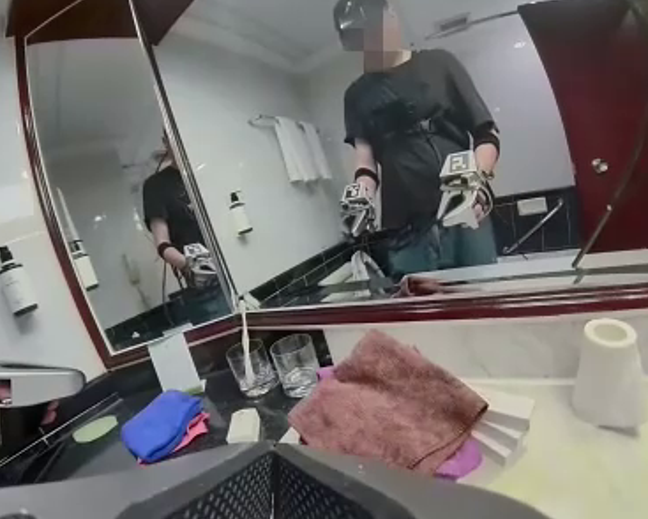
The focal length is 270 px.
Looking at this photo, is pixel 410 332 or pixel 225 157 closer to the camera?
pixel 410 332

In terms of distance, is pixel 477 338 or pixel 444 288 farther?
pixel 444 288

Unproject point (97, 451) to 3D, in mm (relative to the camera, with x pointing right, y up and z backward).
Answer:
(-444, -374, -323)

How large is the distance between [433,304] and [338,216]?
1.503m

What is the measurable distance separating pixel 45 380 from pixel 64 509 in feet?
0.725

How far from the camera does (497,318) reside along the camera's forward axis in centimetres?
32.2

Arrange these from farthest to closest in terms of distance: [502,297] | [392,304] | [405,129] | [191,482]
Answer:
[405,129] > [392,304] > [502,297] > [191,482]

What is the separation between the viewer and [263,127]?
1329mm

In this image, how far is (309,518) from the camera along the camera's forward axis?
0.063 m

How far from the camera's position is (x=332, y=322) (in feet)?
1.484

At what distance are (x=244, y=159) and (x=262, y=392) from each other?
102.9cm

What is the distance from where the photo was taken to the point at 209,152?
38.94 inches

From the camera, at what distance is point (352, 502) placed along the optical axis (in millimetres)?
53

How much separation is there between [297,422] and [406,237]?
84.3 centimetres

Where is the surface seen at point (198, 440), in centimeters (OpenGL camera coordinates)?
(-20.4, -30.2, -34.6)

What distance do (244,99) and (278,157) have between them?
1.136 ft

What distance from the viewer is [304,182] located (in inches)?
60.42

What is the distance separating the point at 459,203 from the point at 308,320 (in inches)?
18.78

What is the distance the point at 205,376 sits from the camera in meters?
0.573

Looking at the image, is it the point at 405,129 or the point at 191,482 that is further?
the point at 405,129

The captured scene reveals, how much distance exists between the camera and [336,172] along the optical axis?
6.121ft

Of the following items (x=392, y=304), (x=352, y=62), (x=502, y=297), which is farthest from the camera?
(x=352, y=62)

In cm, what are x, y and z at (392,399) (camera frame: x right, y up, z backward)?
(7.4, -13.9, -24.6)
